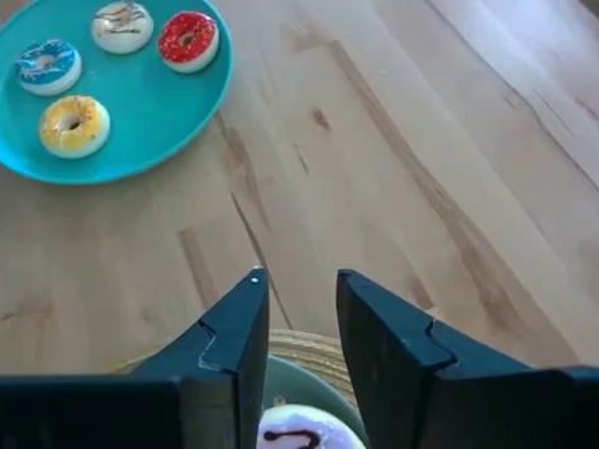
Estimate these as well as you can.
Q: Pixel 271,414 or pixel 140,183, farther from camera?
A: pixel 140,183
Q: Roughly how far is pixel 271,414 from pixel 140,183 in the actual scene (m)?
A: around 0.178m
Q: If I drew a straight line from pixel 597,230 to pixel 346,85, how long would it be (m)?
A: around 0.200m
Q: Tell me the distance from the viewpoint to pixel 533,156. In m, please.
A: around 0.302m
